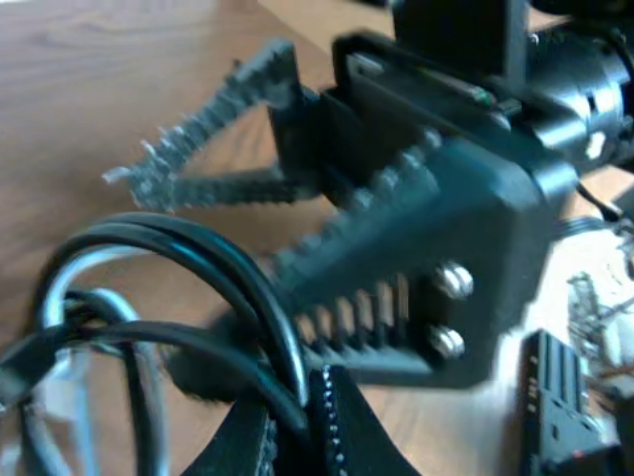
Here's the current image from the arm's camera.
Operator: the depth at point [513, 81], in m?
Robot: ~0.123 m
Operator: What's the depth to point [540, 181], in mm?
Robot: ~89 mm
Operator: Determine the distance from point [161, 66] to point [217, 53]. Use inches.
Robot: ~4.5 in
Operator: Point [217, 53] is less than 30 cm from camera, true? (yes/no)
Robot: no
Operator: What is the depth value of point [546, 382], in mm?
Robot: ~461 mm
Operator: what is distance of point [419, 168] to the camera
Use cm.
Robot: ~9.9 cm
